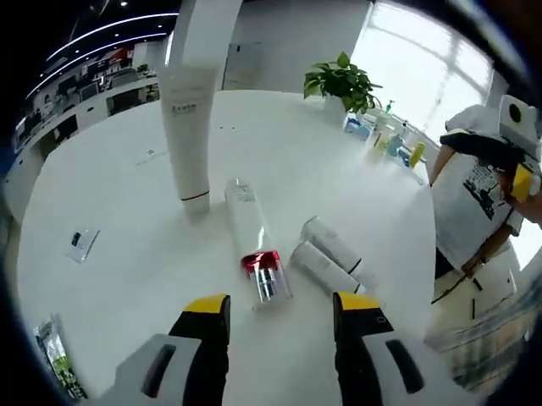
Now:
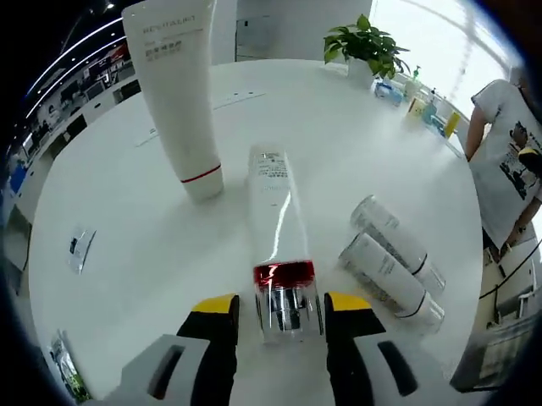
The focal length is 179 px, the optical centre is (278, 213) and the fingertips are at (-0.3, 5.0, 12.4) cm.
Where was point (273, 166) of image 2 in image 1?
[245, 194]
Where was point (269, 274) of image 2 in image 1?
[255, 259]
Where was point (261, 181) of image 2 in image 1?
[237, 204]
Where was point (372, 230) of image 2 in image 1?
[314, 240]
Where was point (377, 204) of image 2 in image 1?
[320, 222]
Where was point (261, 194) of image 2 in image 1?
[238, 213]
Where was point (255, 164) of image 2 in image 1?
[232, 192]
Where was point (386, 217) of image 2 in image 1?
[325, 231]
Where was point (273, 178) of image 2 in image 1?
[245, 203]
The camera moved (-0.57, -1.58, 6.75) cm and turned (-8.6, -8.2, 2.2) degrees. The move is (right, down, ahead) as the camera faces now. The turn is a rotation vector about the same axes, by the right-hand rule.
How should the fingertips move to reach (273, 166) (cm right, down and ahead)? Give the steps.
Same point in image 1: (245, 194)
Lens distortion: small
Corrected for the turn = (245, 194) rotated by (8.6, 8.2, -2.2) degrees = (269, 168)
Shift in x = 269 - 273 = -4 px, too small to triangulate
Estimated depth ≈ 14.4 cm
Right of the camera = (x - centre x) * depth / focal length = (273 - 278) * 14.4 / 179 = -0.4 cm
Down from the camera = (y - centre y) * depth / focal length = (166 - 213) * 14.4 / 179 = -3.8 cm
Offset = (right, down, depth) - fingertips = (-0.4, -3.8, 14.4) - (-0.3, 5.0, 12.4) = (-0.1, -8.8, 2.0) cm
Between the fingers? no
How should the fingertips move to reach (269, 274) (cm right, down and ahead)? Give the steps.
Same point in image 1: (255, 259)
Lens distortion: small
Corrected for the turn = (255, 259) rotated by (8.6, 8.2, -2.2) degrees = (282, 231)
Shift in y = 231 - 274 = -43 px
Pixels from centre = 231 - 213 = 18 px
Depth = (focal length * move down - pixels from centre * move ahead) / shift = (179 * (-1.58) - 18 * 6.75) / (-43) = (-282.82 - 121.5) / (-43) = -404.32 / (-43) = 9.4 cm
Right of the camera = (x - centre x) * depth / focal length = (269 - 278) * 9.4 / 179 = -0.5 cm
Down from the camera = (y - centre y) * depth / focal length = (274 - 213) * 9.4 / 179 = 3.2 cm
Offset = (right, down, depth) - fingertips = (-0.5, 3.2, 9.4) - (-0.3, 5.0, 12.4) = (-0.2, -1.8, -3.0) cm
Between the fingers? maybe
